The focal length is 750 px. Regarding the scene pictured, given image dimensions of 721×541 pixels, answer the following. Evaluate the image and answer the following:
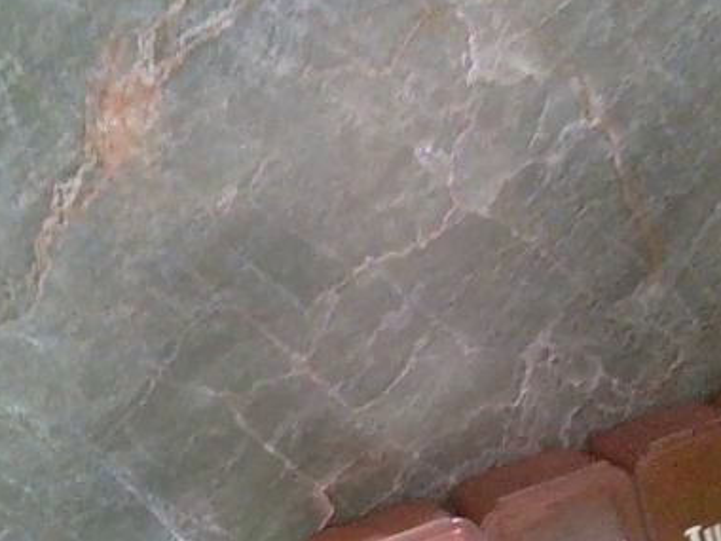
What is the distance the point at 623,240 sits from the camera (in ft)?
0.471

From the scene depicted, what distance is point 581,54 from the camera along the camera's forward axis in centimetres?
14.2

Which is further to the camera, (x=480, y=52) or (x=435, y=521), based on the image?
(x=480, y=52)

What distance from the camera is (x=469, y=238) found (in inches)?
5.43

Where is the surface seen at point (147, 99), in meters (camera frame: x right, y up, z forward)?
(-0.035, 0.028, 0.128)

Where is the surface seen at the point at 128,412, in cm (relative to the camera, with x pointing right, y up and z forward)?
(-3.9, -2.4, 12.7)

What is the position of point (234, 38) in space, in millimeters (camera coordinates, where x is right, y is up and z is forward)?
(-21, 39, 131)

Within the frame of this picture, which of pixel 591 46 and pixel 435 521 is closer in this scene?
pixel 435 521

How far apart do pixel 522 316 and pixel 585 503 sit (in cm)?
3.8

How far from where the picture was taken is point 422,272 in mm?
136

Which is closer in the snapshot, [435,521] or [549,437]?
[435,521]

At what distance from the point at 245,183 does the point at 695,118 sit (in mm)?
89

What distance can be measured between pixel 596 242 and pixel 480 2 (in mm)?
49

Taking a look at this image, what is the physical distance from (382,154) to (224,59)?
3.1 cm

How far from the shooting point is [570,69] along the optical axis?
14.2 centimetres

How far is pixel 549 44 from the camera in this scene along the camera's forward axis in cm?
14.1

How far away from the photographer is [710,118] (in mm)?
147

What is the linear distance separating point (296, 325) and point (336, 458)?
25 mm

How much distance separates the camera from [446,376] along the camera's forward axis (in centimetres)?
13.7

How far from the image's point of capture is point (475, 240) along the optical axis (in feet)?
0.453

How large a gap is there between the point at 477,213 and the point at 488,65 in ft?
0.089
